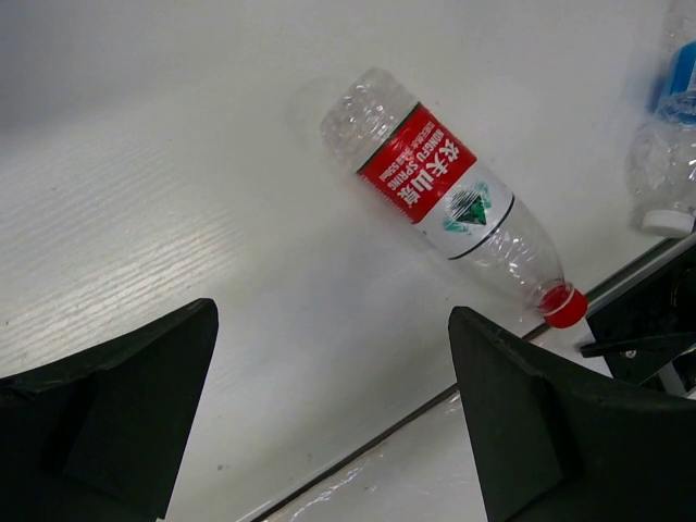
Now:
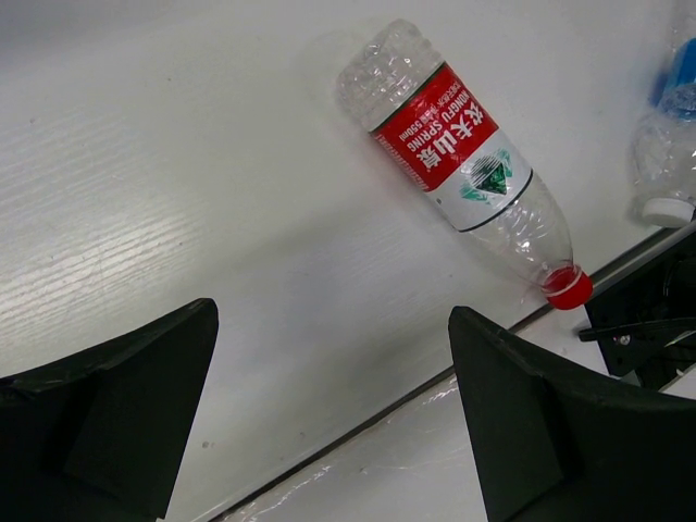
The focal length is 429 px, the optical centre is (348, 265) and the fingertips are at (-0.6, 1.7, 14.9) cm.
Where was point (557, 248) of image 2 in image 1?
[546, 269]
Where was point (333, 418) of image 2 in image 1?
[337, 439]
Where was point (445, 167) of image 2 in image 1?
[425, 203]
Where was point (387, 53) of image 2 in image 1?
[361, 103]
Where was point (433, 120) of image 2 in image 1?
[408, 160]
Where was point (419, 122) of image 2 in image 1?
[395, 163]
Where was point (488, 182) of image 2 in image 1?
[468, 214]
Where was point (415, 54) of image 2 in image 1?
[389, 100]
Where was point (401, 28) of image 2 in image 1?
[374, 77]
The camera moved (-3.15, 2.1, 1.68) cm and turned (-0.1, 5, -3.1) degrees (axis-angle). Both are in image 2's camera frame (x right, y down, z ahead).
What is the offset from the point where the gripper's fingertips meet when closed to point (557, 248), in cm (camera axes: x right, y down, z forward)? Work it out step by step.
Match in image 1: (546, 269)
Lens distortion: small
Without the rotation = (546, 269) rotated by (0.1, -5, 3.1) degrees = (502, 277)
Shift in x = 502 - 557 = -55 px
Pixels from centre = 502 - 348 = 154 px
Depth = (focal length * move right - pixels from centre * move ahead) / shift = (429 * (-3.15) - 154 * 1.68) / (-55) = (-1351.35 - 258.72) / (-55) = -1610.07 / (-55) = 29.3 cm
Right of the camera = (x - centre x) * depth / focal length = (557 - 348) * 29.3 / 429 = 14.3 cm
Down from the camera = (y - centre y) * depth / focal length = (248 - 265) * 29.3 / 429 = -1.2 cm
Offset = (right, down, depth) - fingertips = (14.3, -1.2, 29.3) - (-0.6, 1.7, 14.9) = (14.9, -2.9, 14.4) cm
If I closed now, would that point be between the fingertips? no
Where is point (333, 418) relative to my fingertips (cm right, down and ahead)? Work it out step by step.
Match in image 1: (337, 439)
Lens distortion: small
Without the rotation = (337, 439) rotated by (0.1, -5, 3.1) degrees = (290, 437)
Shift in x = 290 - 333 = -43 px
Pixels from centre = 290 - 348 = -58 px
Depth = (focal length * move right - pixels from centre * move ahead) / shift = (429 * (-3.15) - (-58) * 1.68) / (-43) = (-1351.35 - (-97.44)) / (-43) = -1253.91 / (-43) = 29.2 cm
Right of the camera = (x - centre x) * depth / focal length = (333 - 348) * 29.2 / 429 = -1.0 cm
Down from the camera = (y - centre y) * depth / focal length = (418 - 265) * 29.2 / 429 = 10.4 cm
Offset = (right, down, depth) - fingertips = (-1.0, 10.4, 29.2) - (-0.6, 1.7, 14.9) = (-0.4, 8.7, 14.3) cm
If I closed now, would that point be between the fingertips? no
